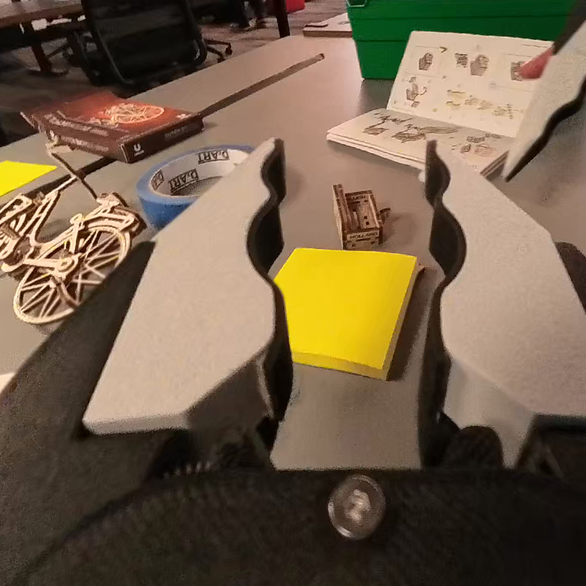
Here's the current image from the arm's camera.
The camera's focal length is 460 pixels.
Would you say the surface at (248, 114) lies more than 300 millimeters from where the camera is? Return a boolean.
True
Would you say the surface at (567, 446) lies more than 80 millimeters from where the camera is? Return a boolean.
False
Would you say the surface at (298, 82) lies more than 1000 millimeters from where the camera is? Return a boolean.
False
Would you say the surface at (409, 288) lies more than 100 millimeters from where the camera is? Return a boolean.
True
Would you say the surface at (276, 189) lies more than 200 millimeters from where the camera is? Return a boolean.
False
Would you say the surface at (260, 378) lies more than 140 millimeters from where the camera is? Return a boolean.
False
